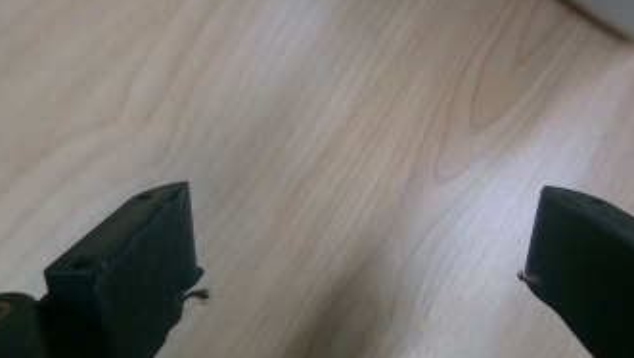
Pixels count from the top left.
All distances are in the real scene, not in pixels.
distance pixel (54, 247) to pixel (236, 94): 3.4 inches.
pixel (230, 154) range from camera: 6.4 inches.
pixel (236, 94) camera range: 6.7 inches.
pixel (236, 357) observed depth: 5.5 inches.
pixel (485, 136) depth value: 6.7 inches.
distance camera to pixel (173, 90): 6.6 inches.
